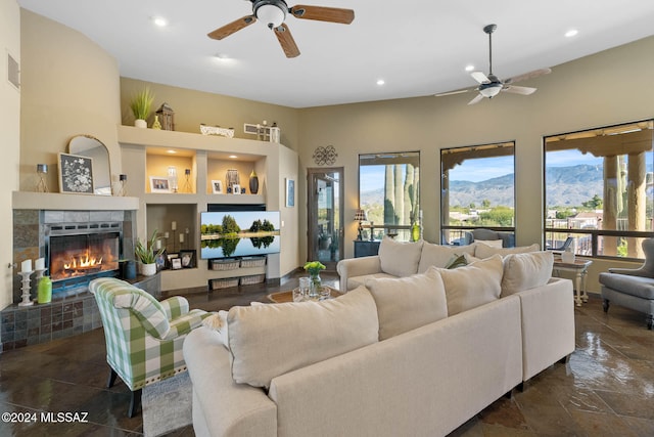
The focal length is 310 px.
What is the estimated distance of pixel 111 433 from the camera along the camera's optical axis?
6.27 ft

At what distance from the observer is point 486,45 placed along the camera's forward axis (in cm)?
431

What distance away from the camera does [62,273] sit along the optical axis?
377 cm

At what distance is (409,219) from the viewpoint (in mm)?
6582

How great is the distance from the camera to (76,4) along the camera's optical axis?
3.40 metres

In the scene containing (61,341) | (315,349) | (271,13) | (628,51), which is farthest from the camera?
(628,51)

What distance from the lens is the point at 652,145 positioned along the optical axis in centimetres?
441

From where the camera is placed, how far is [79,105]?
403 cm

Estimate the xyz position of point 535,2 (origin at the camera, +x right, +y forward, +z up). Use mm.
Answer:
(2288, 3385, 2361)

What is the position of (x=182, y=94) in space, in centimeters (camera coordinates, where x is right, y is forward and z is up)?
(-264, 564, 225)

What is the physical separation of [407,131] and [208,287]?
4895mm

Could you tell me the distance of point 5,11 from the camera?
316 cm

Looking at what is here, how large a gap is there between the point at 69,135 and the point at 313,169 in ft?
13.9

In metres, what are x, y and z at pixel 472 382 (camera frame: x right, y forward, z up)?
(0.87, 1.85, -0.98)

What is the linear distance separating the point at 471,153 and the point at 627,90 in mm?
2289

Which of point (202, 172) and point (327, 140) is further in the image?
point (327, 140)

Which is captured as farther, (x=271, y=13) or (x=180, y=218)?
(x=180, y=218)

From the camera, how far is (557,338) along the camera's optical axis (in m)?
2.51

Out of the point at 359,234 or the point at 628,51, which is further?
the point at 359,234

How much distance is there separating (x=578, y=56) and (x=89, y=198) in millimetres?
7304

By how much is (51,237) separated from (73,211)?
374mm

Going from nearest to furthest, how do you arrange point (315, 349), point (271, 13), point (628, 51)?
point (315, 349), point (271, 13), point (628, 51)

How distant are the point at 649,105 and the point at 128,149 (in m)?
7.56
